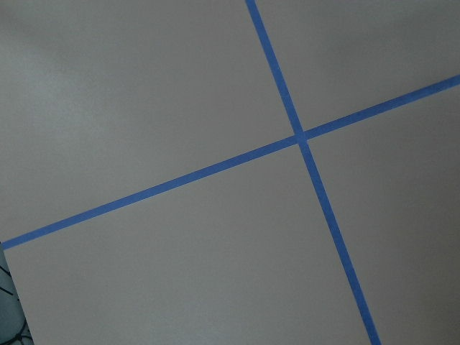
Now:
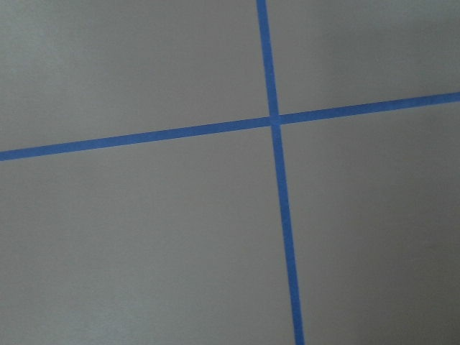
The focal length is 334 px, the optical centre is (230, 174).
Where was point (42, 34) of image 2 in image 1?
[81, 110]
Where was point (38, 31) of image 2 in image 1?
[77, 109]
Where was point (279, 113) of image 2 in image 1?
[303, 129]
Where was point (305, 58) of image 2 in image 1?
[315, 74]
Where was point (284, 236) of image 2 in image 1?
[335, 244]
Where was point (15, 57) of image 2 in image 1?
[62, 135]
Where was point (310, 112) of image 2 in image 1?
[333, 122]
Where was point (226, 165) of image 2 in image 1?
[265, 189]
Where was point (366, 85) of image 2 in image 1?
[381, 83]
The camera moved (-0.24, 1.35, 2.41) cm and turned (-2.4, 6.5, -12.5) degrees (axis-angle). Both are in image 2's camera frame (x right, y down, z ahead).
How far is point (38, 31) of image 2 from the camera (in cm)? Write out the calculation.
Same point in image 1: (77, 109)
Lens distortion: small
With the camera's turn undone = (77, 109) rotated by (2.4, -6.5, 12.5) degrees = (48, 52)
Shift in y = 52 - 31 = 21 px
Pixels from centre = 52 - 174 = -122 px
Depth = (focal length * move down - pixels from centre * move ahead) / shift = (334 * 1.35 - (-122) * 2.41) / 21 = (450.9 - (-294.02)) / 21 = 744.92 / 21 = 35.5 cm
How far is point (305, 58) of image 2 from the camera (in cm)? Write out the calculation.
Same point in image 1: (315, 74)
Lens distortion: small
With the camera's turn undone = (315, 74) rotated by (2.4, -6.5, 12.5) degrees = (297, 78)
Shift in y = 78 - 58 = 20 px
Pixels from centre = 78 - 174 = -96 px
Depth = (focal length * move down - pixels from centre * move ahead) / shift = (334 * 1.35 - (-96) * 2.41) / 20 = (450.9 - (-231.36)) / 20 = 682.26 / 20 = 34.1 cm
